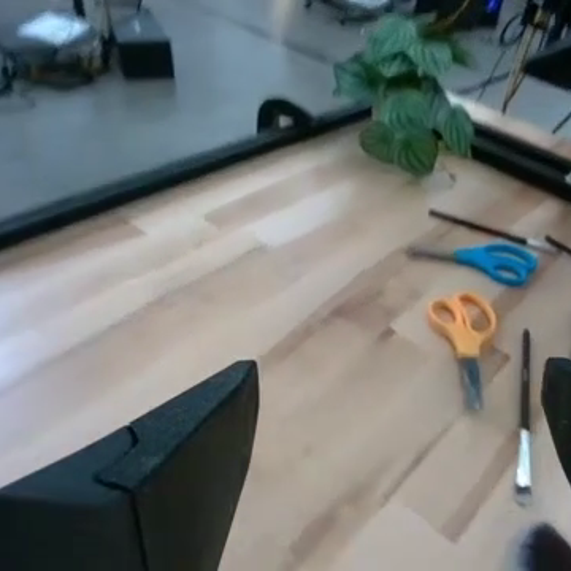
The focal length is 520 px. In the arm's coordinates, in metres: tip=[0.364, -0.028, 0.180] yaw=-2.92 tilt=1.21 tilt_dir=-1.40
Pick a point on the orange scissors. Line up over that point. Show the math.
Orange scissors: pixel (463, 325)
Where the gripper would land: below the picture
Gap right in the picture ≈ 0.101 m
Gap up in the picture ≈ 0.221 m
Picture right, in the arm's axes = (cos(yaw), sin(yaw)) = (cos(-2.92), sin(-2.92)) = (-0.976, -0.220)
Picture up, in the arm's axes = (-sin(yaw), cos(yaw)) = (0.220, -0.976)
Move = gap right × picture right + gap up × picture up = 0.101 × (-0.976, -0.220) + 0.221 × (0.220, -0.976) = (-0.050, -0.238) m
New position = tip + move = (0.364, -0.028) + (-0.050, -0.238) = (0.314, -0.266) m
Length of the move = √((-0.050)² + (-0.238)²) = 0.243 m
Lined up before the move (within 0.02 m)? 0.243 ≥ 0.02, so no
